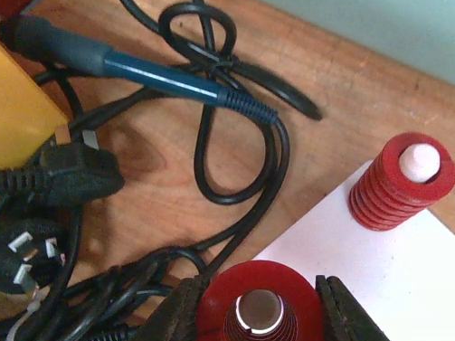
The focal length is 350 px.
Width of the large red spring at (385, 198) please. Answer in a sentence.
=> That'd be about 2.8 centimetres.
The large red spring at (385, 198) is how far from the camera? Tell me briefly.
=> Approximately 14.4 centimetres.
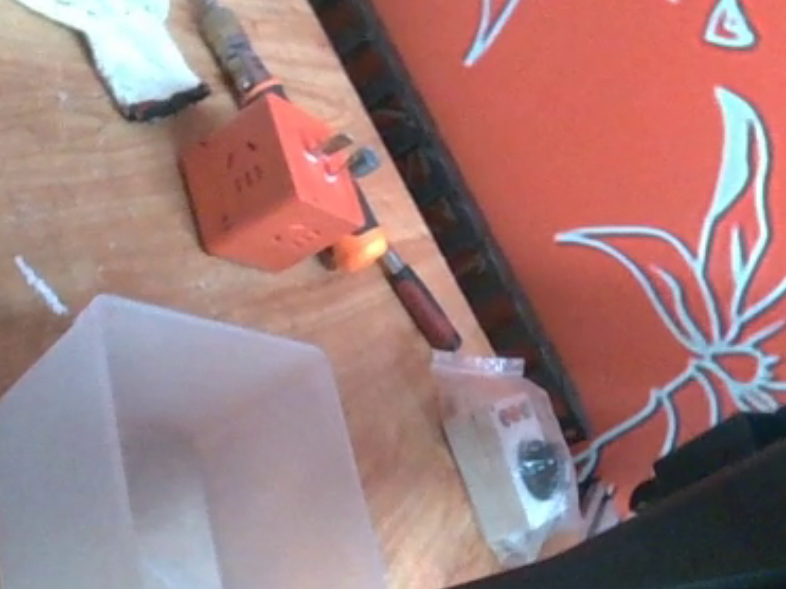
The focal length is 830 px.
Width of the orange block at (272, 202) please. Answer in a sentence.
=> That'd be about 7.0 centimetres.
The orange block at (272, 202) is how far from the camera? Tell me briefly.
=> Approximately 38.1 centimetres.
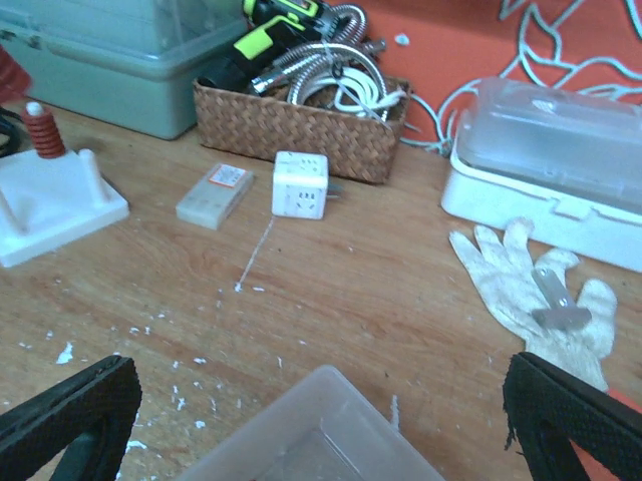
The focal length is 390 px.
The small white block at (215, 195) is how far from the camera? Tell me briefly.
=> Approximately 42.7 centimetres.
